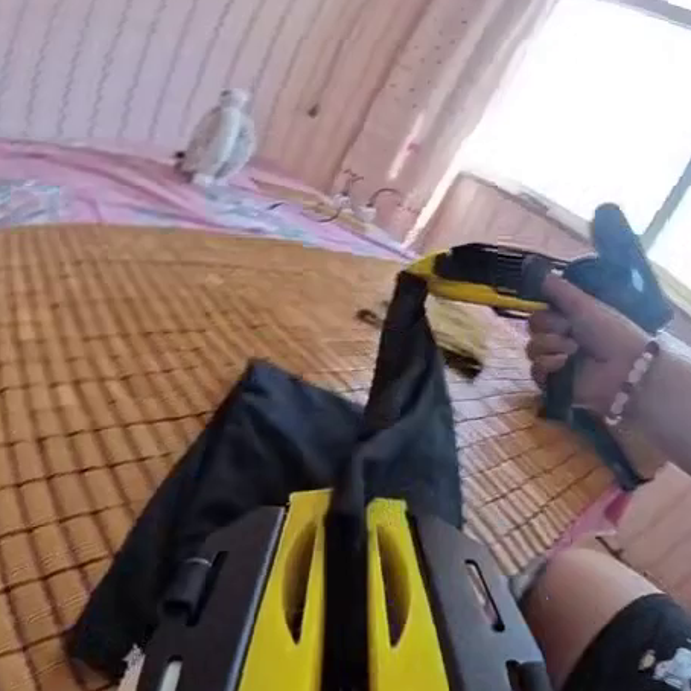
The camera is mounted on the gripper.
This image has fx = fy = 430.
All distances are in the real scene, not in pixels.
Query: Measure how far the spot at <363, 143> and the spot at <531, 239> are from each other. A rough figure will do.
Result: around 39 inches
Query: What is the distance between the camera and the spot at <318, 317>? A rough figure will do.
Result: around 27 inches
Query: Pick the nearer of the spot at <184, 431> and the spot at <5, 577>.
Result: the spot at <5, 577>
